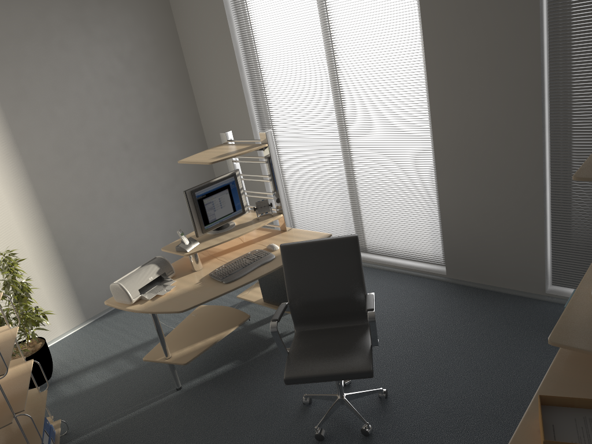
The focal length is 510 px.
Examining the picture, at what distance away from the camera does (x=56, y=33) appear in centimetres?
449

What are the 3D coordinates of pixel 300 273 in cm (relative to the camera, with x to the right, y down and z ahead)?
(3, 32, 314)

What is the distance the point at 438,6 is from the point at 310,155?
1848mm

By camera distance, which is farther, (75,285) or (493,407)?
(75,285)

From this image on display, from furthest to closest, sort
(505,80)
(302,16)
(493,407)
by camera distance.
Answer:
1. (302,16)
2. (505,80)
3. (493,407)

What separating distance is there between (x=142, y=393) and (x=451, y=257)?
105 inches

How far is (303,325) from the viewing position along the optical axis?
3236 mm

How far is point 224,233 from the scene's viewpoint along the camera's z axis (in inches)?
157

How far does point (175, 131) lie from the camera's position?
5.51m

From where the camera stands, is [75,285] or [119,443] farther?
[75,285]

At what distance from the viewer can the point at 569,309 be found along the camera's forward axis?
2274mm

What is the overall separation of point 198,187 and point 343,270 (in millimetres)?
1374

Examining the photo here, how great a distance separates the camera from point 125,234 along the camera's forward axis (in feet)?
17.0

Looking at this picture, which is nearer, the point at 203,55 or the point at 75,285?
the point at 75,285

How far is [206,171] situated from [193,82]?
0.99 metres

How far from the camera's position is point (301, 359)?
2.88 meters

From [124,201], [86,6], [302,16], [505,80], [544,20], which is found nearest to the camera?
[544,20]

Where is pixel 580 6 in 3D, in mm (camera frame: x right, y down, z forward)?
(1704, -1295, 3074)

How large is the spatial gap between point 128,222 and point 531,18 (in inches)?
156

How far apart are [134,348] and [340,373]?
2330 mm

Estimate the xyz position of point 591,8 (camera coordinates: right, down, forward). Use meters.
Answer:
(1.76, -1.27, 3.05)

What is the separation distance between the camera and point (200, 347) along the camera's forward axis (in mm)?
3688

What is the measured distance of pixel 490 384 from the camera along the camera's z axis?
3186 mm
